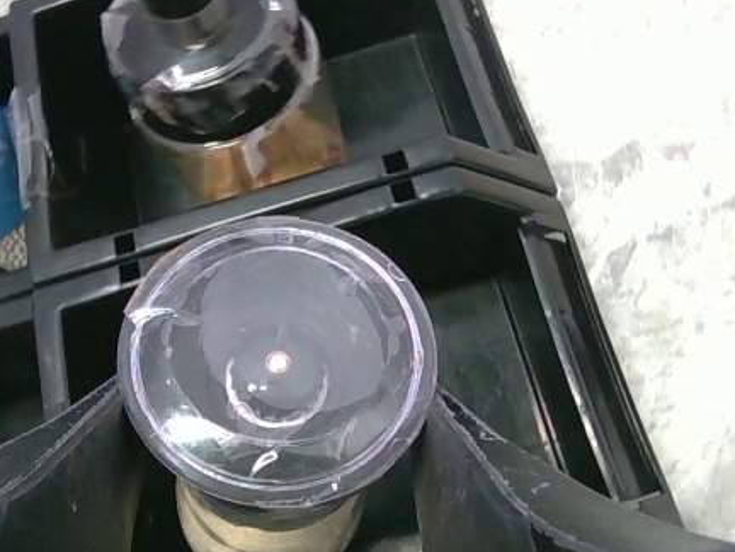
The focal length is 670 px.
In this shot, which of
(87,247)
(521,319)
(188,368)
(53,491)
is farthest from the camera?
(521,319)

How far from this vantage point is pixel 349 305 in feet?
0.443

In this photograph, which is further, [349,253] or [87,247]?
[87,247]

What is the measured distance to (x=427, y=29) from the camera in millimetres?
294

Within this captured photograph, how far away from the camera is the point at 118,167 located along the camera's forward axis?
0.294 metres

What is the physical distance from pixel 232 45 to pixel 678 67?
0.648 feet

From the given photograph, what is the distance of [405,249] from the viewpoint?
22.6 centimetres

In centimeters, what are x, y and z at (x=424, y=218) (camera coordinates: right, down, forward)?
(1.7, -1.7, 21.0)

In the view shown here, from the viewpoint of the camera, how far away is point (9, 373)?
24.7 cm

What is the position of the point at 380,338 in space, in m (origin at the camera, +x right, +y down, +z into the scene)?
(0.002, 0.012, 0.133)

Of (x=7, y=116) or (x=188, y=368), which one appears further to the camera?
(x=7, y=116)

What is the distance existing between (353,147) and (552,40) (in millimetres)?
99

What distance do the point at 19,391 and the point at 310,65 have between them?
0.181 metres

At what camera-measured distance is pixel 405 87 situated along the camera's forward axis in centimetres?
30.6

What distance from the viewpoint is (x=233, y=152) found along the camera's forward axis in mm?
207

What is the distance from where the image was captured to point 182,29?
0.600ft

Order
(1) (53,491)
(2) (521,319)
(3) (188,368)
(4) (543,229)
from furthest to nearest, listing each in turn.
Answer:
(2) (521,319) > (4) (543,229) > (3) (188,368) > (1) (53,491)

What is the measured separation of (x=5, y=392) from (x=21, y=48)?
137mm

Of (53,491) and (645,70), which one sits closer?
(53,491)

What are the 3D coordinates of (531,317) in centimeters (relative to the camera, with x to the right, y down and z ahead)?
(5.7, 1.5, 23.8)

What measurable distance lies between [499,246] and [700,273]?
81mm

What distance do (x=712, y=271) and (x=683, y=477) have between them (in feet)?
0.255

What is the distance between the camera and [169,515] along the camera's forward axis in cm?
23.9
